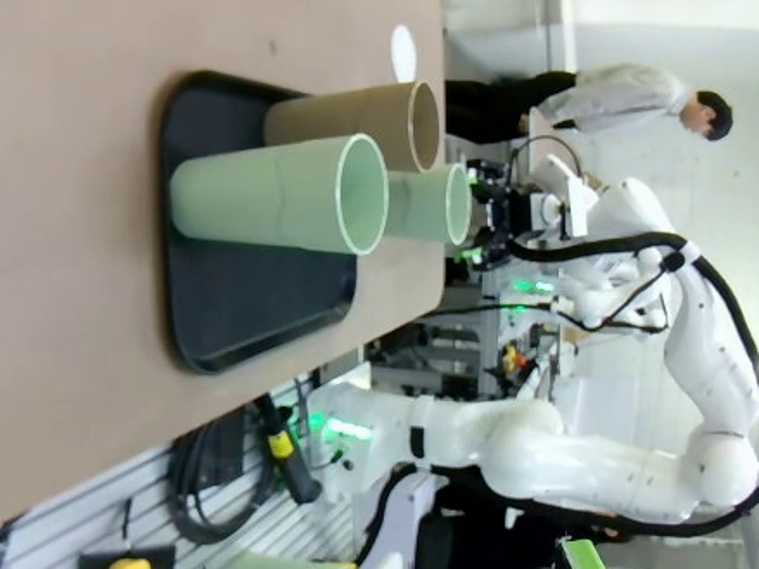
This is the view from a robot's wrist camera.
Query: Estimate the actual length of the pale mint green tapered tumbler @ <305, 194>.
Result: About 17.3 centimetres.
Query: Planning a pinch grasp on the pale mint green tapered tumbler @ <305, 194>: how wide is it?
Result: About 7.2 centimetres.
